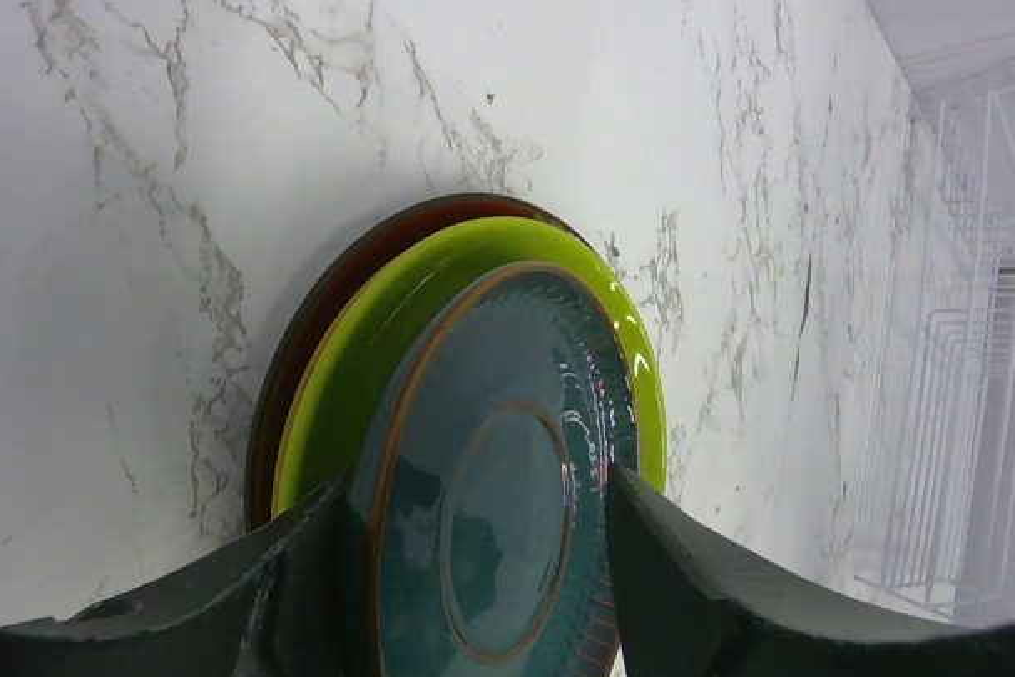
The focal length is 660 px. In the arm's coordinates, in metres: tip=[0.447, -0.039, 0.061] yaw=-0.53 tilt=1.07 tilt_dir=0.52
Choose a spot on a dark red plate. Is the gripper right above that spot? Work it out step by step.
Dark red plate: pixel (298, 343)
Going straight down, the gripper lands at: (465, 483)
Gap right in the image: about -0.035 m
Gap up in the image: about 0.032 m
Image right, in the arm's axes = (cos(yaw), sin(yaw)) = (cos(-0.53), sin(-0.53)) = (0.863, -0.506)
Image up, in the arm's axes = (-sin(yaw), cos(yaw)) = (0.506, 0.863)
Move = gap right * image right + gap up * image up = -0.035 * (0.863, -0.506) + 0.032 * (0.506, 0.863) = (-0.014, 0.045) m
New position = tip + move = (0.447, -0.039) + (-0.014, 0.045) = (0.433, 0.006) m
Length of the move = sqrt((-0.014)^2 + 0.045^2) = 0.047 m
Lined up (within 0.02 m)? 0.047 >= 0.02, so no
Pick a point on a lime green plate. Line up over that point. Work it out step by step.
Lime green plate: pixel (385, 335)
Going straight down, the gripper lands at: (465, 483)
Gap right in the image: about -0.020 m
Gap up in the image: about 0.034 m
Image right, in the arm's axes = (cos(yaw), sin(yaw)) = (cos(-0.53), sin(-0.53)) = (0.863, -0.506)
Image up, in the arm's axes = (-sin(yaw), cos(yaw)) = (0.506, 0.863)
Move = gap right * image right + gap up * image up = -0.020 * (0.863, -0.506) + 0.034 * (0.506, 0.863) = (0.000, 0.039) m
New position = tip + move = (0.447, -0.039) + (0.000, 0.039) = (0.447, 0.000) m
Length of the move = sqrt(0.000^2 + 0.039^2) = 0.039 m
Lined up already (within 0.02 m)? 0.039 >= 0.02, so no
